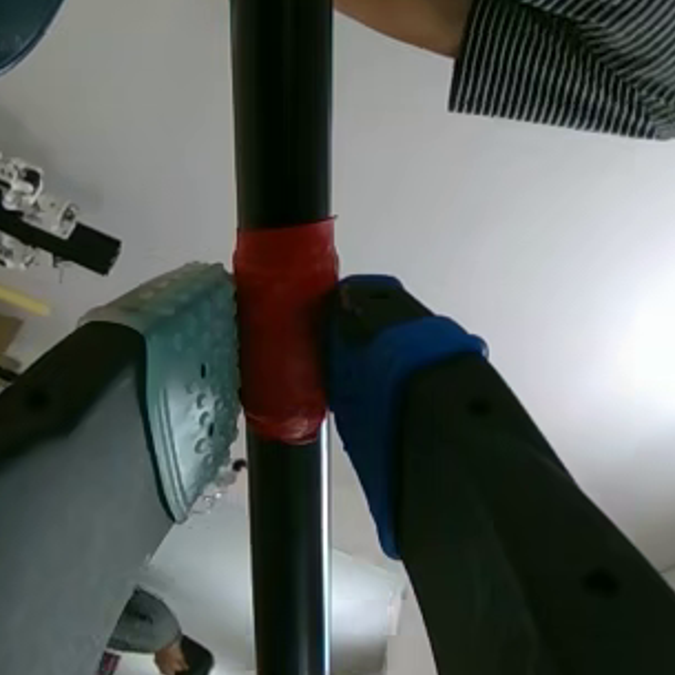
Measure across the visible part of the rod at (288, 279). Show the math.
True size: about 1.4 cm
Opposite edges: (236, 281), (335, 279)
Apparent size = sqrt((335 - 236)^2 + (281 - 279)^2) = 99 px
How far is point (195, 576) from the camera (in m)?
2.628
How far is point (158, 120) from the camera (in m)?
1.785
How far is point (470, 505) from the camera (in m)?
0.078
